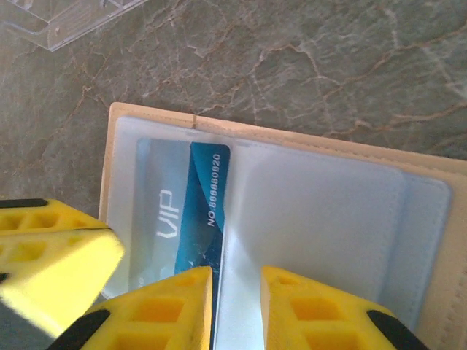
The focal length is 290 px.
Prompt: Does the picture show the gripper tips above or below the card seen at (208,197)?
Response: Below

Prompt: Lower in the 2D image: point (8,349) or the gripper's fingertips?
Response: Point (8,349)

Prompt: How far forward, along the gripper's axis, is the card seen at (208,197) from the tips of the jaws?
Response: About 2.7 centimetres

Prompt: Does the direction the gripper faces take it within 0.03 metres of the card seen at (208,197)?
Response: Yes

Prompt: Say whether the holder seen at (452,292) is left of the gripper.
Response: No

